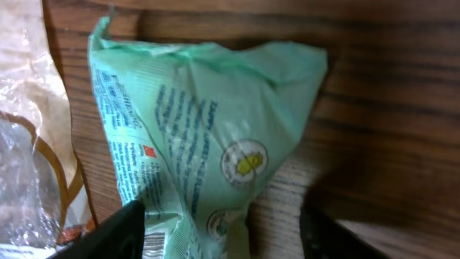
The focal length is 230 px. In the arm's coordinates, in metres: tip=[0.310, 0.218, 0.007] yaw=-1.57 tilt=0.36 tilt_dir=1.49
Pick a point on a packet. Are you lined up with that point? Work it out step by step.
Packet: pixel (45, 213)
Where the gripper would land: (227, 214)
Gap right in the image ≈ -0.124 m
Gap up in the image ≈ -0.039 m
Image right, in the arm's axes = (cos(yaw), sin(yaw)) = (cos(-1.57), sin(-1.57)) = (0.001, -1.000)
Image up, in the arm's axes = (-sin(yaw), cos(yaw)) = (1.000, 0.001)
Move = gap right * image right + gap up * image up = -0.124 * (0.001, -1.000) + (-0.039) * (1.000, 0.001) = (-0.039, 0.124) m
Target = tip + move = (0.310, 0.218) + (-0.039, 0.124) = (0.271, 0.342) m
Distance to move = sqrt((-0.039)^2 + 0.124^2) = 0.130 m
Lined up (within 0.02 m)? 0.130 >= 0.02, so no
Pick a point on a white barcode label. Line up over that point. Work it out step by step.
White barcode label: pixel (154, 239)
Where the gripper would land: (227, 214)
Gap right in the image ≈ -0.034 m
Gap up in the image ≈ -0.021 m
Image right, in the arm's axes = (cos(yaw), sin(yaw)) = (cos(-1.57), sin(-1.57)) = (0.001, -1.000)
Image up, in the arm's axes = (-sin(yaw), cos(yaw)) = (1.000, 0.001)
Move = gap right * image right + gap up * image up = -0.034 * (0.001, -1.000) + (-0.021) * (1.000, 0.001) = (-0.021, 0.034) m
Target = tip + move = (0.310, 0.218) + (-0.021, 0.034) = (0.289, 0.252) m
Distance to move = sqrt((-0.021)^2 + 0.034^2) = 0.040 m
Lined up to begin with (within 0.02 m)? 0.040 >= 0.02, so no
